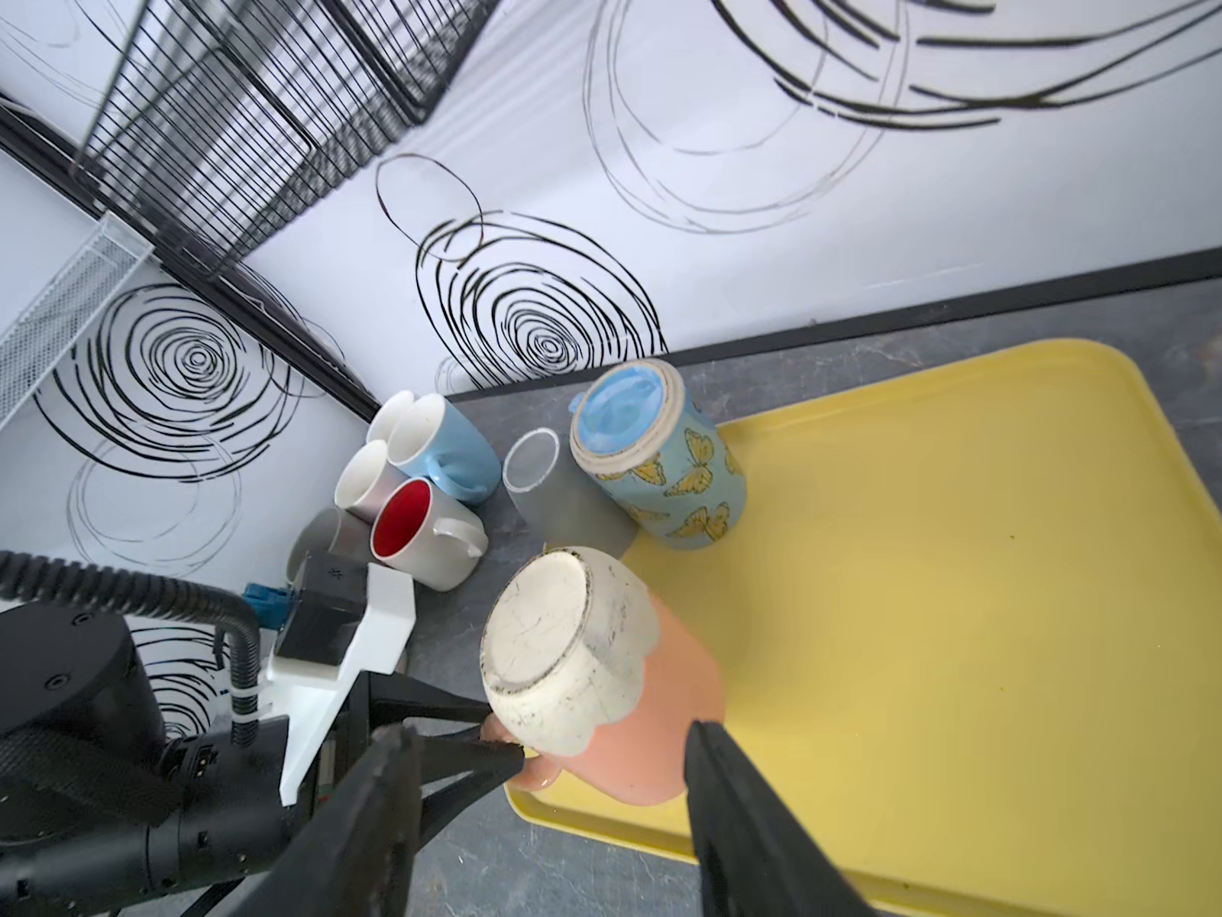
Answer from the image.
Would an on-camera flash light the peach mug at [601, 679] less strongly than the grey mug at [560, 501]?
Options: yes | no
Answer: no
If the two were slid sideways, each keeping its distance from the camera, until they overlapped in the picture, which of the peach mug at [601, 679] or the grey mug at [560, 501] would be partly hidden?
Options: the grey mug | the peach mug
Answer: the grey mug
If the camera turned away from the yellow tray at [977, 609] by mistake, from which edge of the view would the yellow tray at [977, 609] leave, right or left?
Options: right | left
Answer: right
